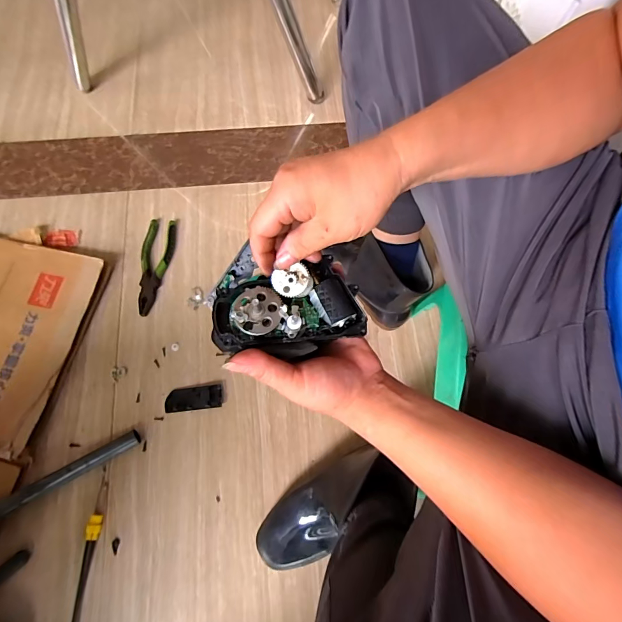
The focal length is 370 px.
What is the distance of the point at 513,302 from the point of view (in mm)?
346

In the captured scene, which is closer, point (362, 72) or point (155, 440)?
point (362, 72)

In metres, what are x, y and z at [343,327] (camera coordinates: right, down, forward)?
(0.028, 0.014, 0.321)

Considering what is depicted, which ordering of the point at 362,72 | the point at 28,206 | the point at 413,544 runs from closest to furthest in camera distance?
the point at 413,544
the point at 362,72
the point at 28,206

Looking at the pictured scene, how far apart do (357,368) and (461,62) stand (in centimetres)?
31.6

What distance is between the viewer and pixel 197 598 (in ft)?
1.849

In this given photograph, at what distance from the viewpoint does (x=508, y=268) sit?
36.1 centimetres

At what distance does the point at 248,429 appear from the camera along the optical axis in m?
0.638

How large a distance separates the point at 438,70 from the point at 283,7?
0.498 m

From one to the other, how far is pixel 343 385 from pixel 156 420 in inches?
18.56

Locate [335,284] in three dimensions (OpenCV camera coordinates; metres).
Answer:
(0.021, -0.023, 0.322)

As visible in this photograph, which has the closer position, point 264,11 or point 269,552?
point 269,552

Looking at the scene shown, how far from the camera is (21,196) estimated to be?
2.562 ft

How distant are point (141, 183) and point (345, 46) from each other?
557mm

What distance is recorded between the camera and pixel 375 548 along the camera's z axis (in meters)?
0.381

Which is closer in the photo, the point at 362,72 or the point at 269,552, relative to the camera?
the point at 362,72

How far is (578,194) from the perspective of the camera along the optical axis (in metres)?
0.348

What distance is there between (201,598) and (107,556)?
16.0 cm

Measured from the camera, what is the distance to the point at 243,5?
0.960 meters

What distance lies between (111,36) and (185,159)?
398mm

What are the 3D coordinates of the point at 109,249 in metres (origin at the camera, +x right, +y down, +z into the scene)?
(-0.403, -0.123, 0.741)

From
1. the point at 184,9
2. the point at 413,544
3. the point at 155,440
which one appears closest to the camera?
the point at 413,544
